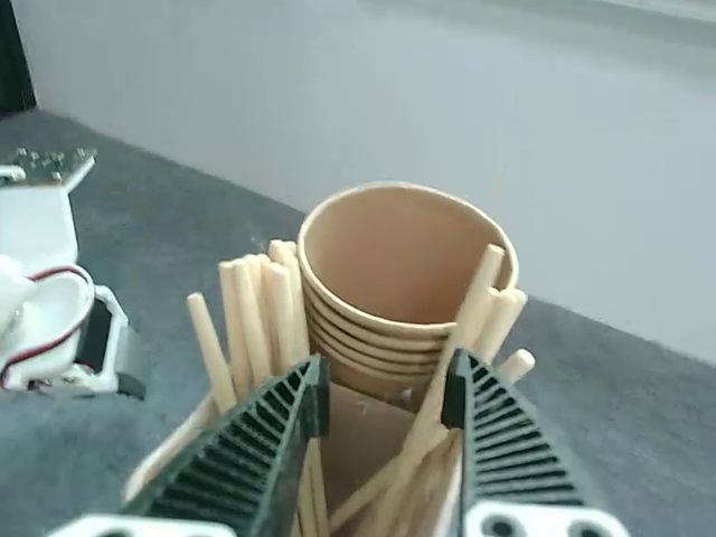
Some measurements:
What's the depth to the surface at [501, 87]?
41.3 cm
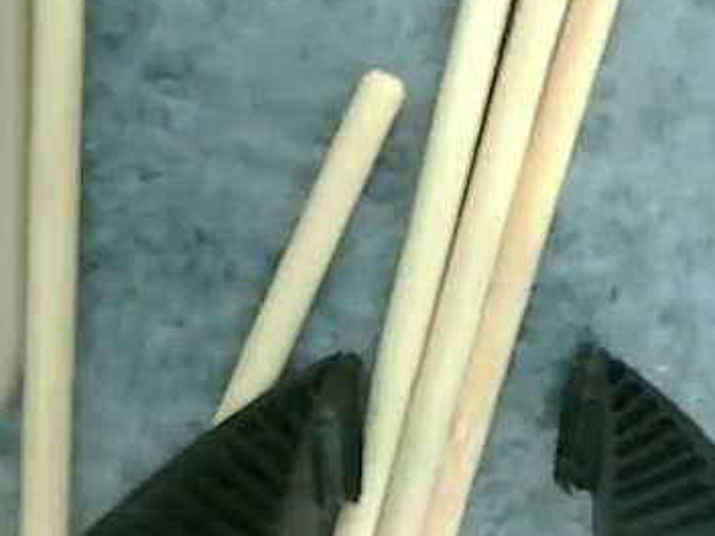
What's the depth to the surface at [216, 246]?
12.5 cm
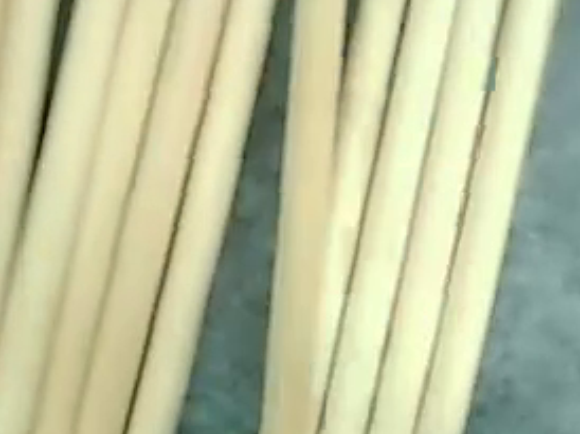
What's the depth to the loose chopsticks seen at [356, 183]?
11.6 cm
